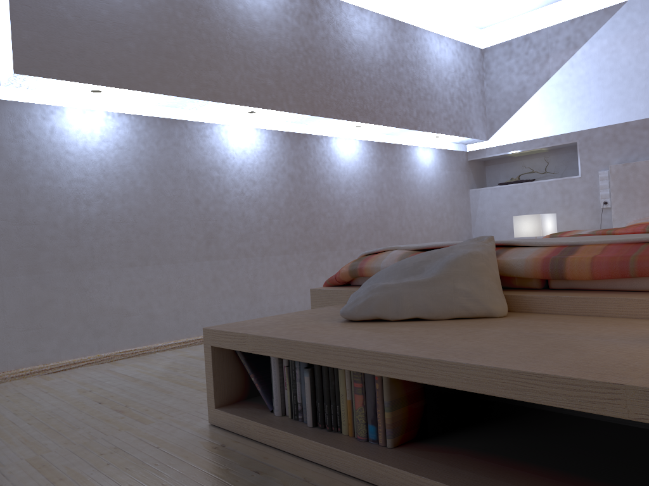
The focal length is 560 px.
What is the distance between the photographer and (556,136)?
4.63m

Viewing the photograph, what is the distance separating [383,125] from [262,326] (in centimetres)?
273

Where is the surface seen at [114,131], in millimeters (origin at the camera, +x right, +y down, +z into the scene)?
(-1115, -593, 2982)

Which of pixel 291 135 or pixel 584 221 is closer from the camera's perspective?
pixel 291 135

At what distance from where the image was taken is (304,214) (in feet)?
12.7

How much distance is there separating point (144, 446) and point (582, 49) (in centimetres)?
436

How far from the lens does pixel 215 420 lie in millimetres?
1743

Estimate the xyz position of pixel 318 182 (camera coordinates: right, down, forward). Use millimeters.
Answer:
(-42, -426, 3959)

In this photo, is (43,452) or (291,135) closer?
(43,452)

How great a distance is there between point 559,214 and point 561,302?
3.34m

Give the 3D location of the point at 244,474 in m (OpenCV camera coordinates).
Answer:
(-0.19, 0.56, 1.36)

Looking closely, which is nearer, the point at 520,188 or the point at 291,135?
the point at 291,135

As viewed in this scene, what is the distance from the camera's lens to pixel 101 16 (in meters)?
2.74

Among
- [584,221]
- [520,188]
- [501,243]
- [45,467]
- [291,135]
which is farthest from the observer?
[520,188]

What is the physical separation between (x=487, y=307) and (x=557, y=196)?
3.43 metres

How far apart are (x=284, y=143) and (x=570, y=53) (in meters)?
2.51

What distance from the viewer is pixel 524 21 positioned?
4780 millimetres

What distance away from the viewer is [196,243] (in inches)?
129

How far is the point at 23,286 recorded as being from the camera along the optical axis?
2.65 m

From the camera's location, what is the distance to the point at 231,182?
347 cm

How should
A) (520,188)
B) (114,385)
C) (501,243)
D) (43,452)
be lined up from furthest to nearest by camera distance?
(520,188) > (114,385) > (501,243) > (43,452)

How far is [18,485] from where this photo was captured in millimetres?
1387

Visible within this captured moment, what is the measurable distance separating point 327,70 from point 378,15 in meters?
0.74
